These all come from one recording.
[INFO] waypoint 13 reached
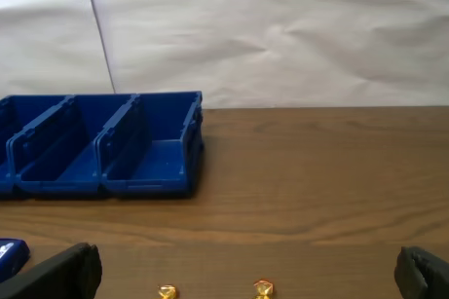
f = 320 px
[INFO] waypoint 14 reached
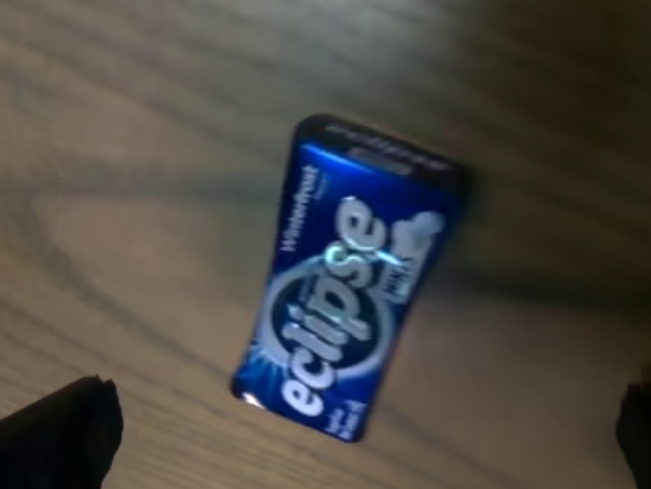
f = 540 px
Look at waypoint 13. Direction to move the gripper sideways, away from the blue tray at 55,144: right.
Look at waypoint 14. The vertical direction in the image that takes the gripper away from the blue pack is down.
